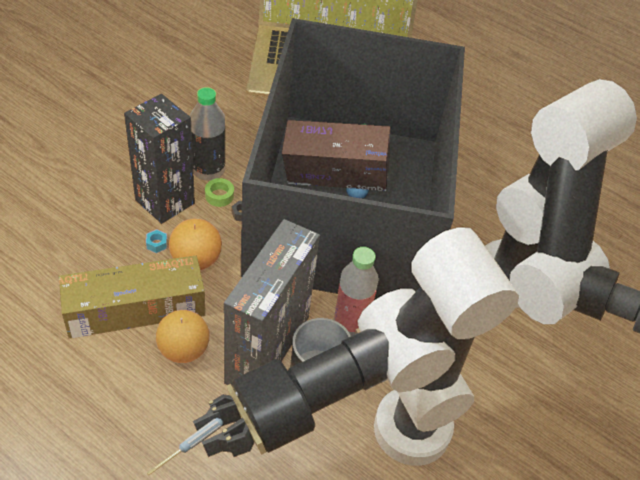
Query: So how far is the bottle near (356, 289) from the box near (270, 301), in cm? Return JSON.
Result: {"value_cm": 17}
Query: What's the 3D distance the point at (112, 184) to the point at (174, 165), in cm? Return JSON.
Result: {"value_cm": 18}
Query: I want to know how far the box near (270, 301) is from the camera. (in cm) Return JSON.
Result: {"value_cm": 104}
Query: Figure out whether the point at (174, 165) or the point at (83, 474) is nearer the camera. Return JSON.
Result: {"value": "point at (83, 474)"}
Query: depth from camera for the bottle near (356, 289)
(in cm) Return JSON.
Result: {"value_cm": 117}
